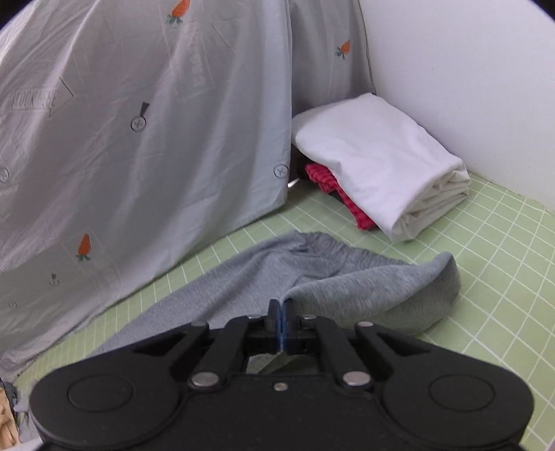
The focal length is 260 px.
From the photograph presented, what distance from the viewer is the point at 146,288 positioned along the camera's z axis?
0.49 meters

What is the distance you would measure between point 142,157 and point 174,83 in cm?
14.1

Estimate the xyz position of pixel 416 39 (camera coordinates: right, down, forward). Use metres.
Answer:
(0.262, -0.398, 0.341)

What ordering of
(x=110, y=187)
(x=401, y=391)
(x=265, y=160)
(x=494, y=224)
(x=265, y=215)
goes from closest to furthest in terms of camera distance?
(x=401, y=391), (x=494, y=224), (x=110, y=187), (x=265, y=160), (x=265, y=215)

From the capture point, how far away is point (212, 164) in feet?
1.49

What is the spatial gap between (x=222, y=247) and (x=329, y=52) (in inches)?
18.64

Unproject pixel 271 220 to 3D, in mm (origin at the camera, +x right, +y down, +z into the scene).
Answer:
(-25, -41, 526)

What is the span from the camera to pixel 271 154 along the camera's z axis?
0.48 m

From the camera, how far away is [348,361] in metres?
0.06

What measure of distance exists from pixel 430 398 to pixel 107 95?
0.50 meters

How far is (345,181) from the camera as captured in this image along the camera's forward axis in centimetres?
37.2

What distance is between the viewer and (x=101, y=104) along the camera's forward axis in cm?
30.6

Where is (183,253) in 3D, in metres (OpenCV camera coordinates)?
(-0.206, 0.026, 0.506)

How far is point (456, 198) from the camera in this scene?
37.9 centimetres

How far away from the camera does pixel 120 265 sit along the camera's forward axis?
1.562ft

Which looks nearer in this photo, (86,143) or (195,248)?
(86,143)

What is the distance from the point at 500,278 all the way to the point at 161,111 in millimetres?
580

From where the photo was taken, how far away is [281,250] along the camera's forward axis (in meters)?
0.38

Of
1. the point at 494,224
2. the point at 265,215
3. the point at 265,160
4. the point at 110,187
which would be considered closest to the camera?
the point at 494,224

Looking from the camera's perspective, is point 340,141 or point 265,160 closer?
point 340,141

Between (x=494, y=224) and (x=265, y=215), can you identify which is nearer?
(x=494, y=224)

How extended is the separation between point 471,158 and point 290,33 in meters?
0.43

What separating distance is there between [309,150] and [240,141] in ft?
0.43
